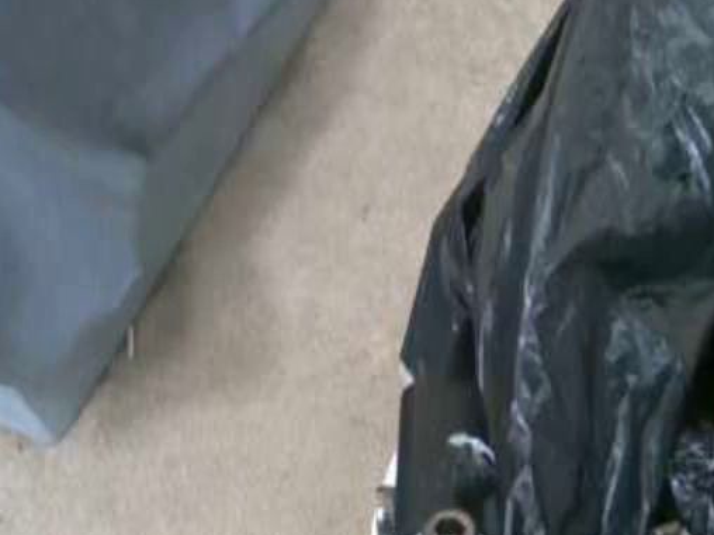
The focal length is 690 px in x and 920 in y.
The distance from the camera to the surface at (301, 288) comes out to 57.7 centimeters.
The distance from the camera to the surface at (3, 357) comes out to 41.0 centimeters.
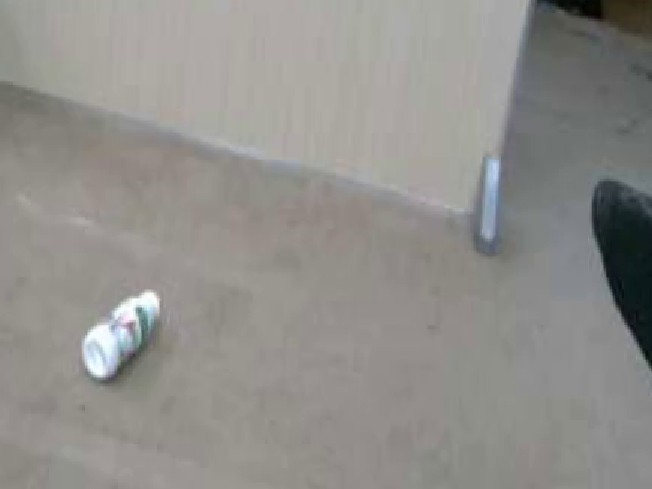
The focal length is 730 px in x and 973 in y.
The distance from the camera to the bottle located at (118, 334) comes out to 88.3 centimeters.
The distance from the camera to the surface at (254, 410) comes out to 91.5 centimeters.
